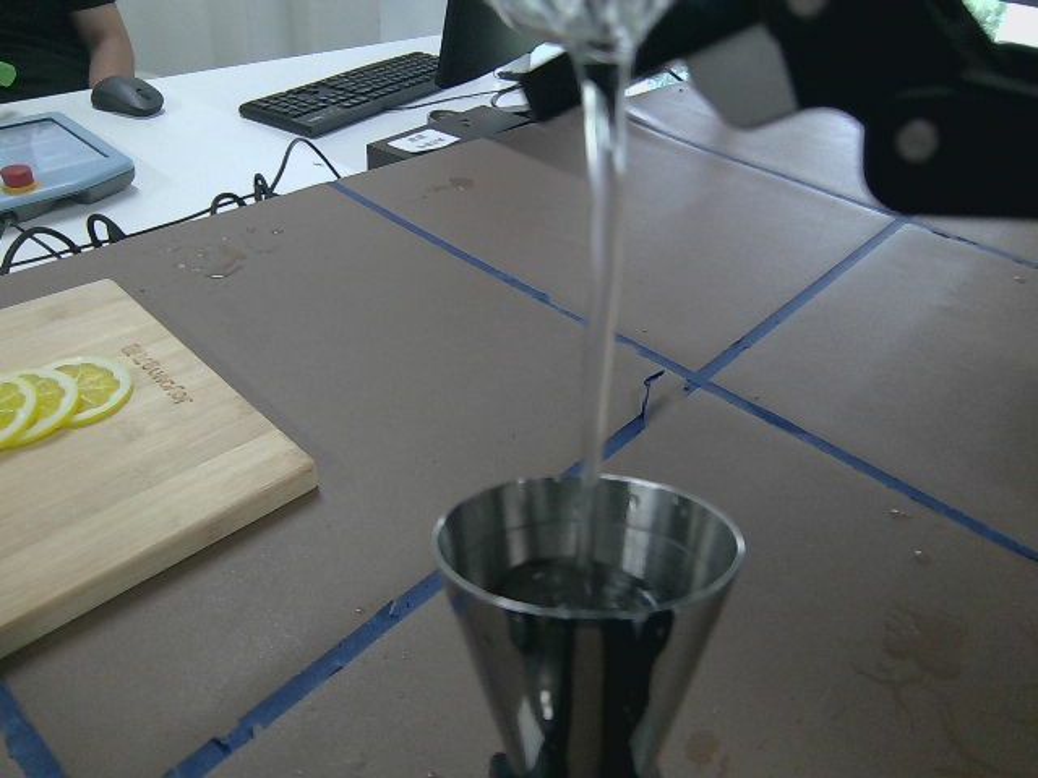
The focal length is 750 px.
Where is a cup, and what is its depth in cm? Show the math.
Location: (586, 668)
Endpoints: (461, 627), (711, 627)
Apparent span = 711 - 461 = 250 px
Physical span ≈ 3.6 cm
Depth = focal length × physical span / apparent span = 750 × 3.6 / 250 = 10.8 cm
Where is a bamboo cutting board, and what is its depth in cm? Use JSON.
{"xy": [117, 498], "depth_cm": 35.0}
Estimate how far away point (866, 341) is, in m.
0.556
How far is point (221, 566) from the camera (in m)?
0.346
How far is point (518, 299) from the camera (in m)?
0.560
